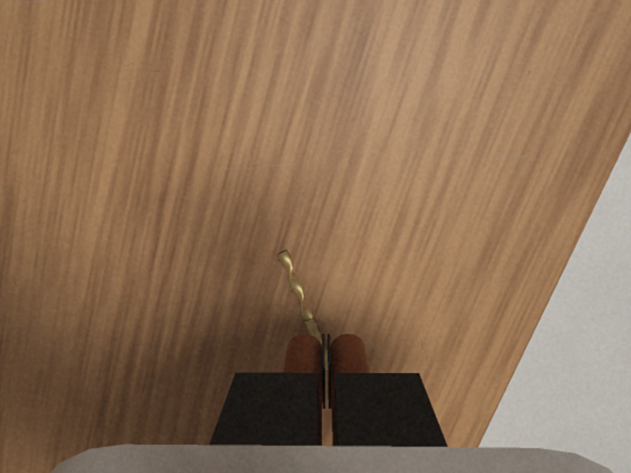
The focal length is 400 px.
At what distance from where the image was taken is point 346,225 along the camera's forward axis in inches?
7.18

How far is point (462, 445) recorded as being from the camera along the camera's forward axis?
0.210 meters

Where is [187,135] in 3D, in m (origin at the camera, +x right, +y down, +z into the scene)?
(-0.055, -0.044, 0.173)

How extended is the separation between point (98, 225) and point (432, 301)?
15.8 cm

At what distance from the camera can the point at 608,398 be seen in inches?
7.97

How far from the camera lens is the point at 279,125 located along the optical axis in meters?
0.172

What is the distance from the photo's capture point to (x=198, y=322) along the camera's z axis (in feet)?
0.639

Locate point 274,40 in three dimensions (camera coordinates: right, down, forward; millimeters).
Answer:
(-17, -80, 164)

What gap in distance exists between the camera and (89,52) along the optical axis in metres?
0.166

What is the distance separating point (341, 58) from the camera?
0.165 m

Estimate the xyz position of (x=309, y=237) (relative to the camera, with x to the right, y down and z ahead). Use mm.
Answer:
(-3, 1, 184)

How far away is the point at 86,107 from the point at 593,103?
0.213 meters

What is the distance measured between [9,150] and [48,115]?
2.5 centimetres

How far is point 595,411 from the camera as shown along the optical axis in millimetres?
204

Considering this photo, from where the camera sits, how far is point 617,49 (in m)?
0.163

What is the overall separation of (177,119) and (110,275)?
80 millimetres

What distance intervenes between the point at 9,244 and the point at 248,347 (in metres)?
0.122

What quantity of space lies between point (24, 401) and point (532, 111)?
27.9cm
